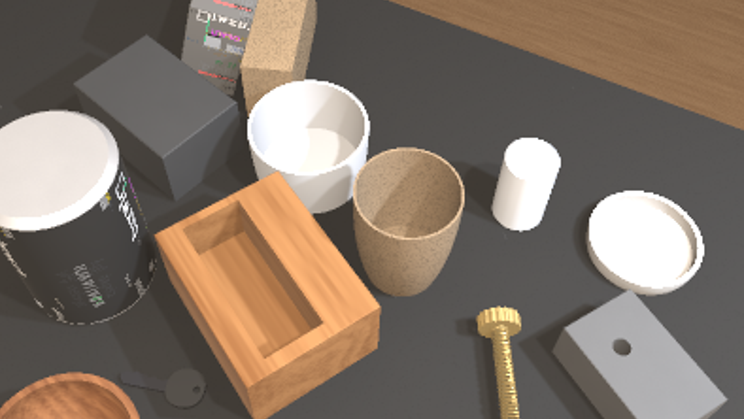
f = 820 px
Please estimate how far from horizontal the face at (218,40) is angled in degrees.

around 90°

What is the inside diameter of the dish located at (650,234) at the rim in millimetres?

around 62 millimeters

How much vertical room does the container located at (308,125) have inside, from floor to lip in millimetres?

around 43 millimeters

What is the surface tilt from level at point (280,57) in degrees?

around 0°

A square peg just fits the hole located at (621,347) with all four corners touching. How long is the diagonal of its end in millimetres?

around 10 millimeters

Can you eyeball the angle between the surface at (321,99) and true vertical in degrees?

around 2°

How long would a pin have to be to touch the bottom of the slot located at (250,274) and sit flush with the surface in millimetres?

around 33 millimeters

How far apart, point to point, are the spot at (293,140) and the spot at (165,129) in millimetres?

around 91 millimeters

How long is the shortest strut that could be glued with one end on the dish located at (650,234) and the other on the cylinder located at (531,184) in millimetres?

around 28 millimeters

